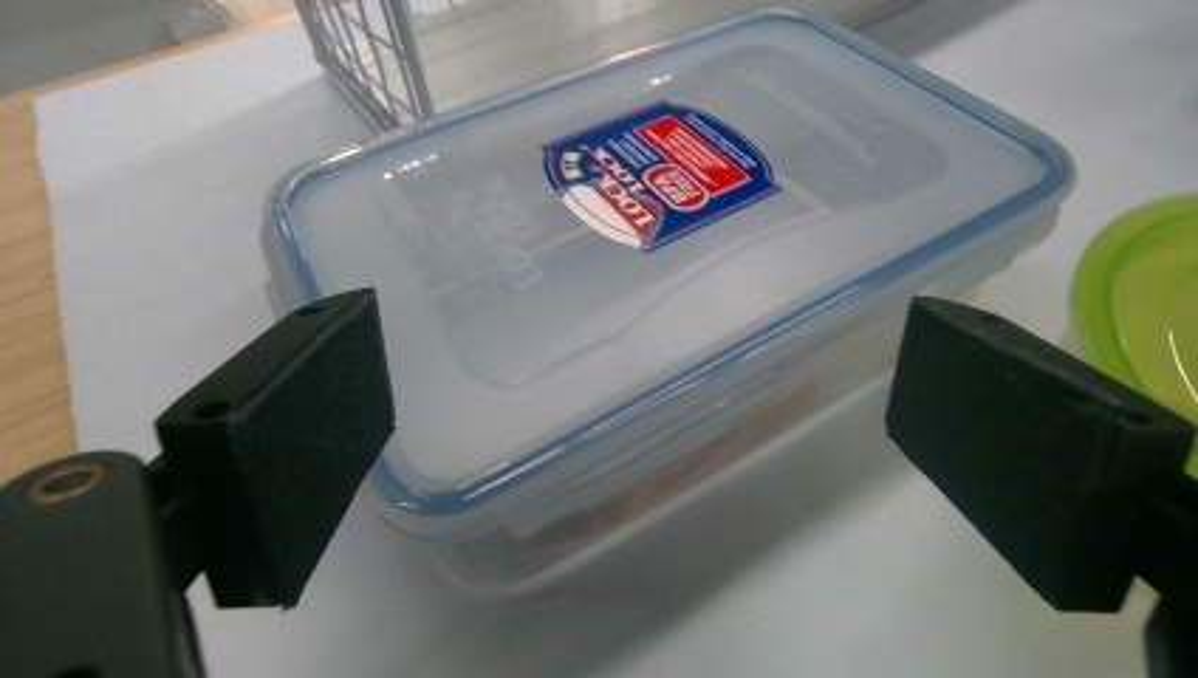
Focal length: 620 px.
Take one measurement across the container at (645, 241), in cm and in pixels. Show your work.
Real size ≈ 12.8 cm
Edges: (595, 68), (775, 436)
Apparent size = sqrt((775 - 595)^2 + (436 - 68)^2) = 410 px
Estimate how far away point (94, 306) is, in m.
0.238
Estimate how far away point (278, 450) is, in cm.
7.2
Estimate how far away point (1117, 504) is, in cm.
6.8
